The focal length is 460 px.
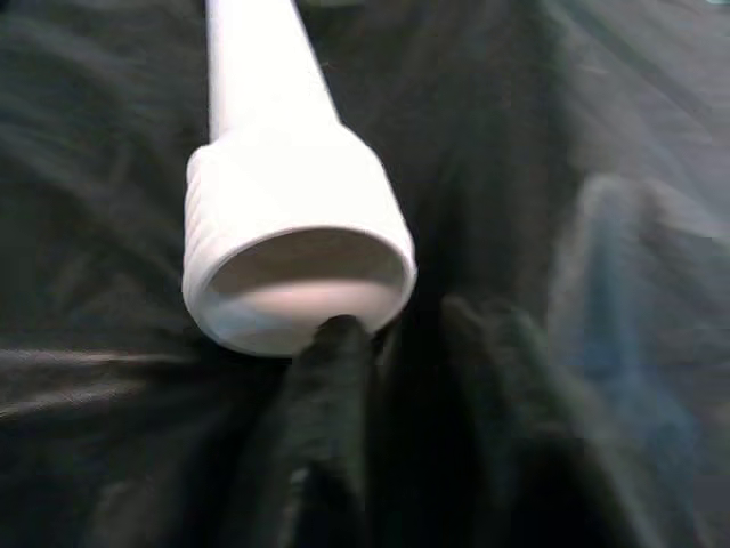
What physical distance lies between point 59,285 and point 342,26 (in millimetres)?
163

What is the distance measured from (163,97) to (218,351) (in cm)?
9.4

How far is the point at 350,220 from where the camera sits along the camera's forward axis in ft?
0.273

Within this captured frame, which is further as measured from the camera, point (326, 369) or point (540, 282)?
point (540, 282)

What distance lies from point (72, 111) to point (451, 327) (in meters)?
0.128

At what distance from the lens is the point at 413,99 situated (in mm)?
178

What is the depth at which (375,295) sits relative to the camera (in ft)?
0.341

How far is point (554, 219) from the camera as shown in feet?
0.419

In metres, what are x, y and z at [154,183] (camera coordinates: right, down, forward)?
(-0.058, -0.023, 0.127)

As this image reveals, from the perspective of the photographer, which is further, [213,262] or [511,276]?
[511,276]

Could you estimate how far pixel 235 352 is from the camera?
104 mm

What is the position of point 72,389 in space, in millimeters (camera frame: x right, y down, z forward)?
(-57, 24, 89)

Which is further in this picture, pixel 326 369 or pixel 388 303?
pixel 388 303

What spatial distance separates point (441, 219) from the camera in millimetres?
129

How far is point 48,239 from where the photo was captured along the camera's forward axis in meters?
0.108

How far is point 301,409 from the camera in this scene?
0.210 feet

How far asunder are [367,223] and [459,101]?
0.113 m

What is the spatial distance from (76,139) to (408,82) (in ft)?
0.393

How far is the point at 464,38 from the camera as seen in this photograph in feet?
0.695

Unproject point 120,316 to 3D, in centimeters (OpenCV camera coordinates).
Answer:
(-5.4, 1.1, 10.2)

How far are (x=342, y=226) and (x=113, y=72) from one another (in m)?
0.119
